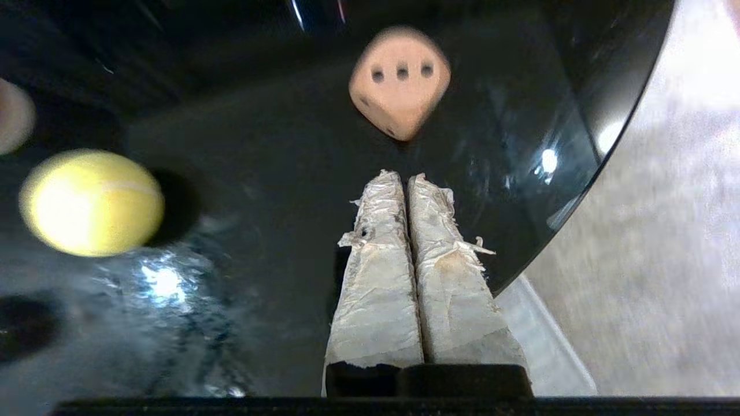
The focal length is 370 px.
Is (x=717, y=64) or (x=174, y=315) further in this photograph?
(x=717, y=64)

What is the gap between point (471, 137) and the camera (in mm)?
277

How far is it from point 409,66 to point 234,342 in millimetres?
221

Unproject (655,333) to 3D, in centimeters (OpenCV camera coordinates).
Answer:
(51.0, 22.0, 66.2)

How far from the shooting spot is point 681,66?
704mm

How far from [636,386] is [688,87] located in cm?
56.4

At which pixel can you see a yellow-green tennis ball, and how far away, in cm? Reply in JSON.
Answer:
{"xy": [91, 201], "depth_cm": 21.3}

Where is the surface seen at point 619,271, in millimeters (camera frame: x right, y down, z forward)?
(452, 110, 671)

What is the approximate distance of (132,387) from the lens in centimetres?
26.1

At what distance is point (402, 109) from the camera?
0.748ft

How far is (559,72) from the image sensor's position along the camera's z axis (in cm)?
28.0

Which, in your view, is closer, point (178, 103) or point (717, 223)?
point (178, 103)

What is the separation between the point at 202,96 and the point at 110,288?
0.154 m

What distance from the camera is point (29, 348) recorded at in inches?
10.33

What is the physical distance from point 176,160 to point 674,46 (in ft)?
2.925

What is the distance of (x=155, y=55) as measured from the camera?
0.280 m

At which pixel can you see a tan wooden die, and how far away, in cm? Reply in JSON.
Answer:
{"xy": [400, 82], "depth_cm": 22.8}

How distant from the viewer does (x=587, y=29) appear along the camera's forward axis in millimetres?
282
